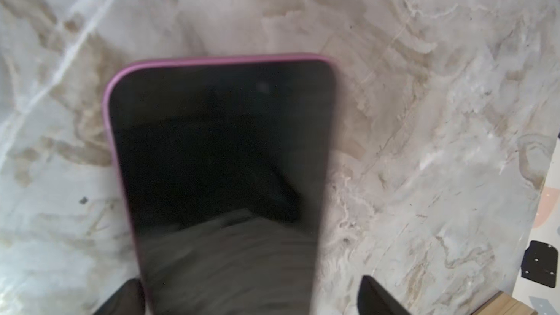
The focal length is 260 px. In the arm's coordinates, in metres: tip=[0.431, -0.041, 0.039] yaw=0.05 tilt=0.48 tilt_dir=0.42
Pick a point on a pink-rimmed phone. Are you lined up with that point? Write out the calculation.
Pink-rimmed phone: at (223, 185)
Going straight down, the gripper lands at: (232, 256)
Error right in the image ≈ -0.003 m
Error up in the image ≈ 0.032 m
Image right, in the arm's axes = (cos(yaw), sin(yaw)) = (cos(0.05), sin(0.05)) = (0.999, 0.050)
Image up, in the arm's axes = (-sin(yaw), cos(yaw)) = (-0.050, 0.999)
Move = error right · image right + error up · image up = -0.003 · (0.999, 0.050) + 0.032 · (-0.050, 0.999) = (-0.005, 0.032) m
Goal = tip + move = (0.431, -0.041) + (-0.005, 0.032) = (0.426, -0.009) m
Distance to move = √((-0.005)² + 0.032²) = 0.032 m
Lined up (within 0.02 m)? 0.032 ≥ 0.02, so no
